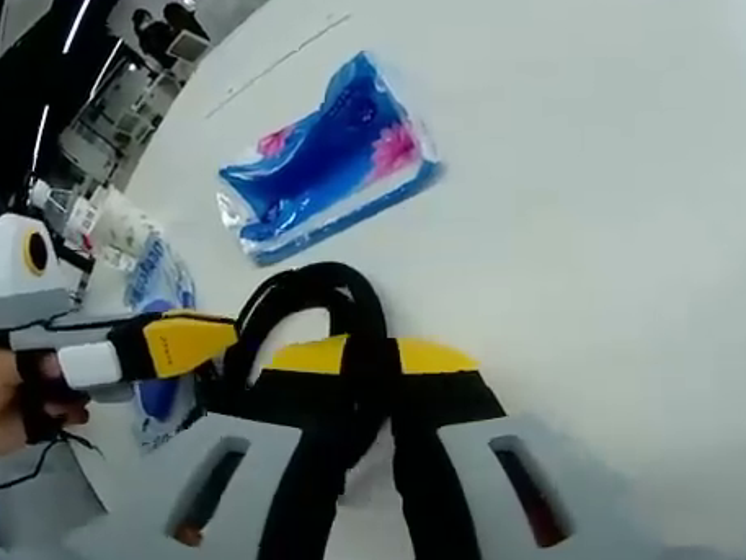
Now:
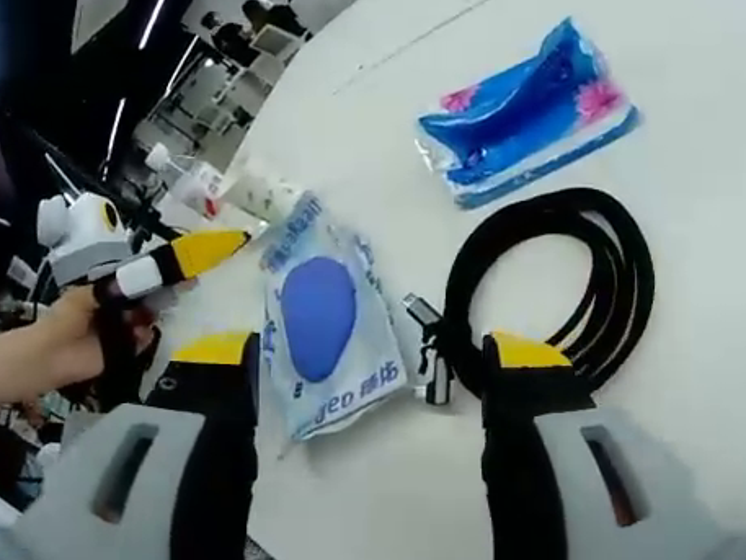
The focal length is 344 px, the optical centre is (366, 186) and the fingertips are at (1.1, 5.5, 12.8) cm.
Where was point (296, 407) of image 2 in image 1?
[143, 436]
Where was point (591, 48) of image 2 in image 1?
[383, 87]
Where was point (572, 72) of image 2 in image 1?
[375, 113]
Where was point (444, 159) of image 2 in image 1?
[240, 214]
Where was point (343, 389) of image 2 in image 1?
[167, 429]
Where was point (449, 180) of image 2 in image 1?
[242, 237]
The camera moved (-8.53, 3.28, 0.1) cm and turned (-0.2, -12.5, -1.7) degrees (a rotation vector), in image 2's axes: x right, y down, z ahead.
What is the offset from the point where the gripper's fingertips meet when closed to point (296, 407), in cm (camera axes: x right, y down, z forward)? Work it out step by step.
Match in image 1: (143, 436)
Lens distortion: too large to triangulate
Depth ≈ 19.7 cm
Right of the camera ≈ -4.8 cm
Down from the camera ≈ 15.1 cm
Offset = (right, down, depth) - fingertips = (-4.8, 15.1, 19.7) - (1.1, 5.5, 12.8) = (-5.9, 9.6, 6.9) cm
Would closing now pinch that exact spot? no
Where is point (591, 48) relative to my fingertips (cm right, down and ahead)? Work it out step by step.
Match in image 1: (383, 87)
Lens distortion: too large to triangulate
Depth ≈ 16.5 cm
Right of the camera ≈ 13.7 cm
Down from the camera ≈ -8.5 cm
Offset = (right, down, depth) - fingertips = (13.7, -8.5, 16.5) - (1.1, 5.5, 12.8) = (12.6, -14.0, 3.7) cm
Would closing now pinch that exact spot? no
